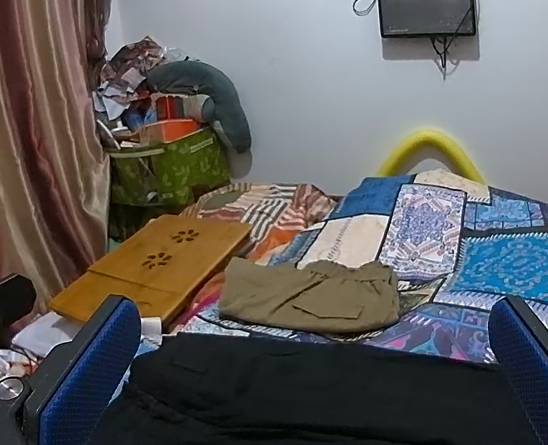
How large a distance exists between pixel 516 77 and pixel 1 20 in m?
2.273

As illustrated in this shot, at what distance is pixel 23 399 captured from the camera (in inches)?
2.90

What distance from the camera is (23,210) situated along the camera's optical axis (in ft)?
5.146

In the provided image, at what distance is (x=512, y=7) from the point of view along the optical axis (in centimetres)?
128.5

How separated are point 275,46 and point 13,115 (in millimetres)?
1272

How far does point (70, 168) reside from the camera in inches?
70.78

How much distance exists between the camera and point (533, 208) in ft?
2.796

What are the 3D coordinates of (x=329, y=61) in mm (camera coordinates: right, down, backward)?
(244, -720, -1745)

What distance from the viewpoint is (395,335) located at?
0.573 m

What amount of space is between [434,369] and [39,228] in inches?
66.71

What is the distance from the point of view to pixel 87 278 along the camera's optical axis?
3.234 ft

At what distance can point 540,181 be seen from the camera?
153.3 centimetres

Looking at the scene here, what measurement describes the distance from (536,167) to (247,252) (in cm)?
128.9

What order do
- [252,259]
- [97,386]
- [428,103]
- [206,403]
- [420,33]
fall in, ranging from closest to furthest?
[97,386] → [206,403] → [252,259] → [420,33] → [428,103]

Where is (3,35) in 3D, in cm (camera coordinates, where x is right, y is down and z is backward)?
(-125.6, -79.6, -143.0)

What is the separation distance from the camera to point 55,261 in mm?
1681

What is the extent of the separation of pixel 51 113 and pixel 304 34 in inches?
49.16

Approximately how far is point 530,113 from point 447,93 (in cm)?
37.5

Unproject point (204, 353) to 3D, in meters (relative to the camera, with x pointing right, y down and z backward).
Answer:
(-0.100, 0.185, -0.556)

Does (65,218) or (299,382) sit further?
(65,218)

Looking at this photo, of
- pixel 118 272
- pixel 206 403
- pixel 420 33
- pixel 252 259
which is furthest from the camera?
pixel 420 33

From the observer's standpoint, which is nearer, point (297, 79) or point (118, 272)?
point (118, 272)

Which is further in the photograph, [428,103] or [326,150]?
[326,150]
